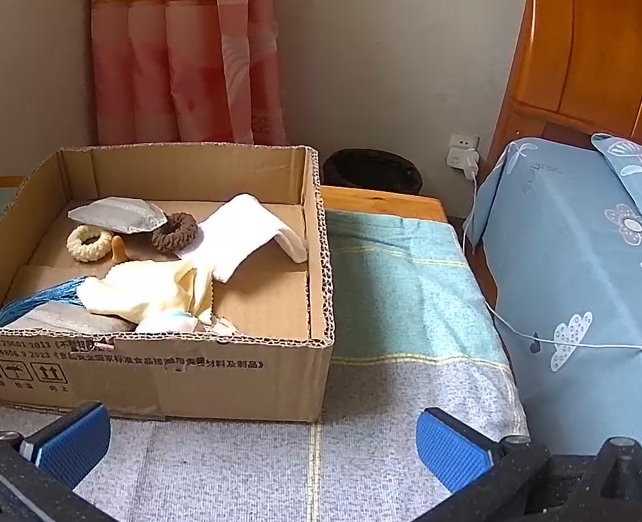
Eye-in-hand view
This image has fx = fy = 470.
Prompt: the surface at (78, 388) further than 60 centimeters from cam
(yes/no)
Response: No

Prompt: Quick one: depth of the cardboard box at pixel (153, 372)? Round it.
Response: 25 centimeters

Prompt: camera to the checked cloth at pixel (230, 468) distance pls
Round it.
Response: 26 centimeters

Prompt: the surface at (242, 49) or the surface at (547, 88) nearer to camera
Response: The surface at (242, 49)

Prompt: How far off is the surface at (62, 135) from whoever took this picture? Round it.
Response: 72 centimeters

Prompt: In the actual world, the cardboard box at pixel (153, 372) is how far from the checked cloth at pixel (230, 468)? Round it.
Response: 8 centimeters

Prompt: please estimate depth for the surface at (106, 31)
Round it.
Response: 74 centimeters

